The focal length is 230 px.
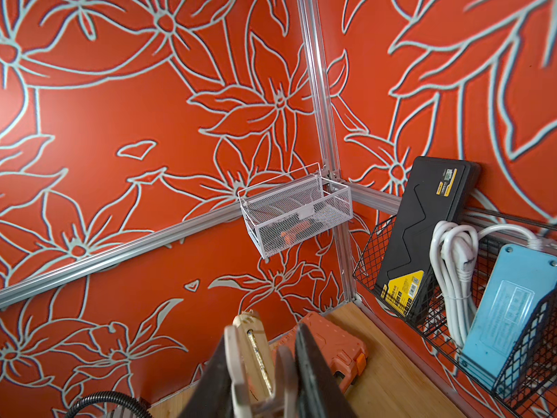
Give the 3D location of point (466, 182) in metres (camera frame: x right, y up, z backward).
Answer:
(0.263, 0.035, -0.342)

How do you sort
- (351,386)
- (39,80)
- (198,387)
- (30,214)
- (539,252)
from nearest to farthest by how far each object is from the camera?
(198,387), (539,252), (39,80), (30,214), (351,386)

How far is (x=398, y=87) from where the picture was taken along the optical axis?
0.44 meters

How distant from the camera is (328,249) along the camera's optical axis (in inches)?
31.81

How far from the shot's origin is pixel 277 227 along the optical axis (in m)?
0.53

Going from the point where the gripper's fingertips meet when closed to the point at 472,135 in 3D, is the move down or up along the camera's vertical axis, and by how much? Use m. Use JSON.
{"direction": "up", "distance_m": 0.149}

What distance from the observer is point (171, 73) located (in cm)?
51.3

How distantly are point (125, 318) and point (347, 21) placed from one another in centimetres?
86.1

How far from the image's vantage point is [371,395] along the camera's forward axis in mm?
567

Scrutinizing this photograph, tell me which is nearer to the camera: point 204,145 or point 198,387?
point 198,387

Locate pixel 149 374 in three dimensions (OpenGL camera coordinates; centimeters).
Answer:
(-38.2, -45.5, -68.1)

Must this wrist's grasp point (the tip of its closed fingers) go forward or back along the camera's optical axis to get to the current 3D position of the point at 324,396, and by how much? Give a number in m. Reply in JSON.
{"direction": "back", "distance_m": 0.033}

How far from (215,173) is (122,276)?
1.117ft

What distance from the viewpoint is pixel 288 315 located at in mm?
816

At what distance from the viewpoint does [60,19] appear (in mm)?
423

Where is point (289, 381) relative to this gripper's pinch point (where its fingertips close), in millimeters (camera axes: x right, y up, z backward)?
(8, -5, 16)

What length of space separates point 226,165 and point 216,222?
5.71 inches

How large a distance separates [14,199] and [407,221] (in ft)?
2.56

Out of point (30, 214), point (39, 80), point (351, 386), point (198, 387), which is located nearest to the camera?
point (198, 387)

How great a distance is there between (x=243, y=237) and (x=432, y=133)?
0.49m

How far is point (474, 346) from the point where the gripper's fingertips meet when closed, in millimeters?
340

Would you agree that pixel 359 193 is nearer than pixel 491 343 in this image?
No

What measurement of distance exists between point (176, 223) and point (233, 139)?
0.25 metres

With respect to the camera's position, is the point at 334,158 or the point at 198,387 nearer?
the point at 198,387

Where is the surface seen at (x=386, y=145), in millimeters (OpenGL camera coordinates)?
(230, 129, -511)

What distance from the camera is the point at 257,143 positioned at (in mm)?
627

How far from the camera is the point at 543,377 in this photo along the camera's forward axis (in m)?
0.31
